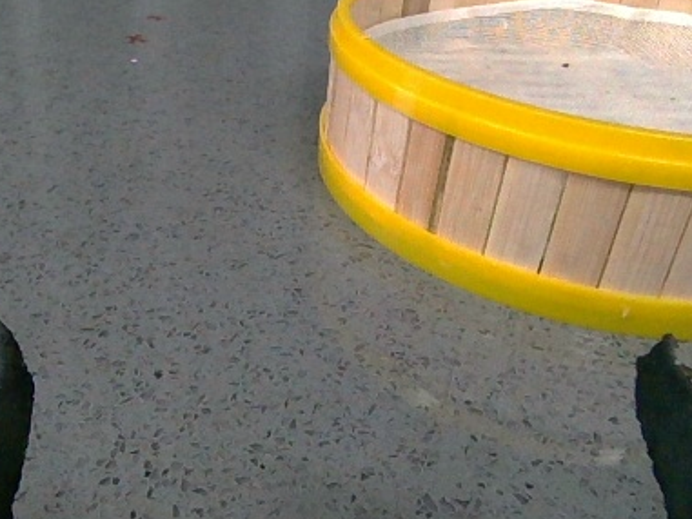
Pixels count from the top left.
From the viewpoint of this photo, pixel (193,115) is 34.9 cm away.
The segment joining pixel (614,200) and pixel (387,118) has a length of 7.5 cm.
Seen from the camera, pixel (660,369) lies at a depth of 10.1 cm.
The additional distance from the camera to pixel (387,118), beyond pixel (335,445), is 5.6 cm.
